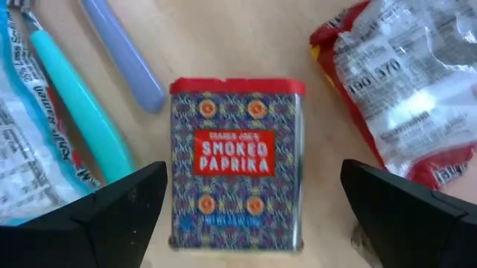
**what depth is the teal utensil handle near (75, 105) at
I need it in centimeters. Just the number.**
14.8

**Would you say the smoked paprika tin is wider than 4 centimetres?**
yes

**I'm wondering how far the teal utensil handle near (75, 105) is from the smoked paprika tin near (237, 173). I need it in centimeters. Just the number.**
11.2

**Which is closer to where the photo was taken from, the lavender utensil handle near (123, 52) or the smoked paprika tin?**
smoked paprika tin

